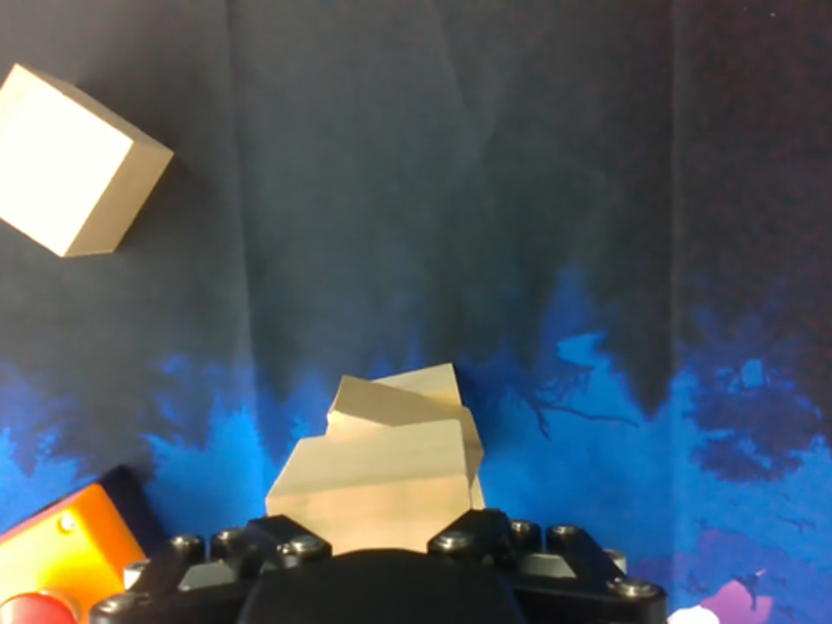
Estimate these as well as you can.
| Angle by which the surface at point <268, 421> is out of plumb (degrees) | 90 |
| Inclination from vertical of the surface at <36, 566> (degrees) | 88 |
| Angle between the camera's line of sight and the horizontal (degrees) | 83 |
